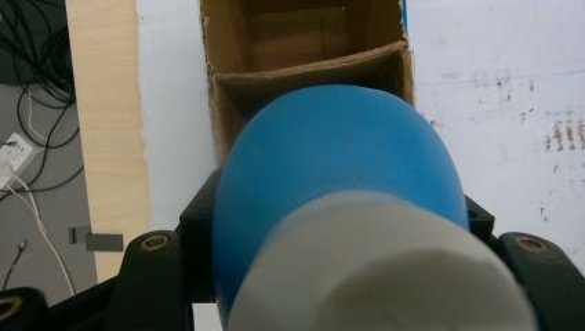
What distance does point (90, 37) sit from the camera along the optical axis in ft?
1.103

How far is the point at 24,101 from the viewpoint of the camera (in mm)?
1021

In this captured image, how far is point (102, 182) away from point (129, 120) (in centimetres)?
8.1

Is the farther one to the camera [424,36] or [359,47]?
[424,36]

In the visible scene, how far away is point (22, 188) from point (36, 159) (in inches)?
4.70

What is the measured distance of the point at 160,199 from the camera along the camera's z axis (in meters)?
0.330

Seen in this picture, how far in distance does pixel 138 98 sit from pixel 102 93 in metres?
0.044

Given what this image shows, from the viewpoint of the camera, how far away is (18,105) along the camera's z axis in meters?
1.024

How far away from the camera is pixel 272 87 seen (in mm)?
167

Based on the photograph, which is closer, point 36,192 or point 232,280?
point 232,280

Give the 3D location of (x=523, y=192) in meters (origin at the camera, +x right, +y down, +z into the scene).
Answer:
(0.237, 0.027, 0.306)

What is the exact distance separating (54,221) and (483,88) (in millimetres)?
1315

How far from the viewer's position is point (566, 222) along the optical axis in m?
0.306

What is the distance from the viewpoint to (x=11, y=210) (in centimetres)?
106.2

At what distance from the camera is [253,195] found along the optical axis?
8.2 centimetres

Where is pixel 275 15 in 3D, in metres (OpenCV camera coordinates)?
(-0.018, -0.152, 0.301)

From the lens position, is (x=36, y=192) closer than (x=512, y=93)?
No

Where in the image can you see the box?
(311, 62)
